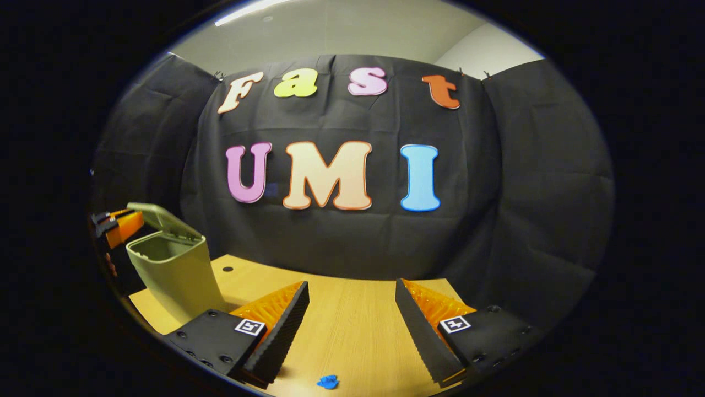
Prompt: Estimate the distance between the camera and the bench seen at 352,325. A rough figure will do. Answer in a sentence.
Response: The range from the camera to the bench seen at 352,325 is 446 millimeters.

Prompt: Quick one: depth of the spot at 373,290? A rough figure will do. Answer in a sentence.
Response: The range from the camera to the spot at 373,290 is 662 millimeters.

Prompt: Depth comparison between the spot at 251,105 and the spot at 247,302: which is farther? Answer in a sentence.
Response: Of the pair the spot at 251,105 and the spot at 247,302, the one farther out is the spot at 251,105.

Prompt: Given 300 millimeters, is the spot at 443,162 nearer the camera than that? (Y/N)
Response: N

